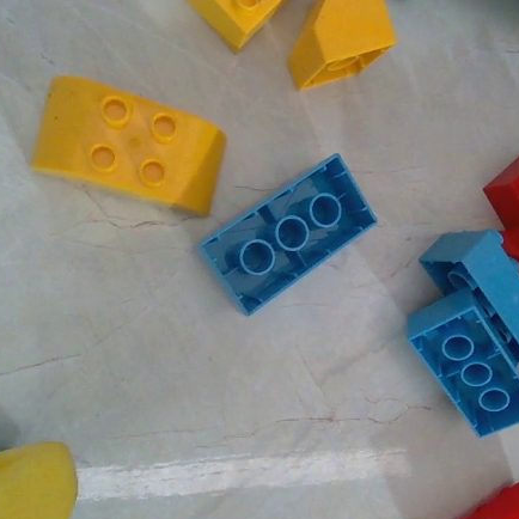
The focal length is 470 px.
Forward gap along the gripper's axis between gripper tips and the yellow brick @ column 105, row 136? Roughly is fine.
Approximately 0.09 m.
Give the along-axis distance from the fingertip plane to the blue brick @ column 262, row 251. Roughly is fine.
Approximately 0.10 m.
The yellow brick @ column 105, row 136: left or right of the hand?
Left.
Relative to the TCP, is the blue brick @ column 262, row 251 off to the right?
No.
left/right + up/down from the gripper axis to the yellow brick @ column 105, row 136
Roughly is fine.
Left: 0.07 m, then up: 0.05 m.
